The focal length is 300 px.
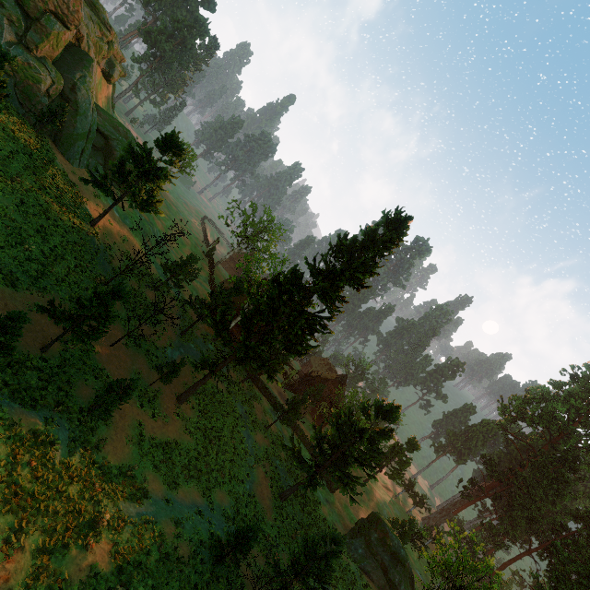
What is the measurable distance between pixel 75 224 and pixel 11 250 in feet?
22.5

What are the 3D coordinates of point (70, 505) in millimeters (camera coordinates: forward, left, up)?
(13047, 9928, -9316)

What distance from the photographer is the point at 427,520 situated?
59.3 meters

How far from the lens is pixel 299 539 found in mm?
25297

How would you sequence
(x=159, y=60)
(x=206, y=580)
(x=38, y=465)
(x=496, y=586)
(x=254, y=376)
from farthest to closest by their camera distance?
(x=159, y=60), (x=254, y=376), (x=496, y=586), (x=206, y=580), (x=38, y=465)

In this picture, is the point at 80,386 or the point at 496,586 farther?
the point at 496,586

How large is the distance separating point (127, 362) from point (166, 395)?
429 cm

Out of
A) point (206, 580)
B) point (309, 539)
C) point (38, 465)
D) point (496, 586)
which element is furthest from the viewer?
point (496, 586)

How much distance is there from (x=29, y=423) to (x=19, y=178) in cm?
1762

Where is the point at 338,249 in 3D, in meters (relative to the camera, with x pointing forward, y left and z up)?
(24.17, -3.59, 3.74)

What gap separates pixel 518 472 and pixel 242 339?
5370cm

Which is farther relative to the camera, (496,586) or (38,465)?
(496,586)

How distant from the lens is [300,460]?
27.5 metres

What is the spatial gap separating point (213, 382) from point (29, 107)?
30.2 m

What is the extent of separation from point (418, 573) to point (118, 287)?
5437 cm

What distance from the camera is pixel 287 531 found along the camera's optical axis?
24891 millimetres

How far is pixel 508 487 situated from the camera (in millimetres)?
51438

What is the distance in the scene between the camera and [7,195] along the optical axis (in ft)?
63.5

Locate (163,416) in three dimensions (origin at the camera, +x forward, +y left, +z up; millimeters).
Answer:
(23344, 10395, -9593)

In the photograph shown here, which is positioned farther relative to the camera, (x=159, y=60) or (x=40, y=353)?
(x=159, y=60)

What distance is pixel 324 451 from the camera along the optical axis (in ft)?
97.0

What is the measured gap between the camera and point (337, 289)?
2195 cm

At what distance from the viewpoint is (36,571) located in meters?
10.6
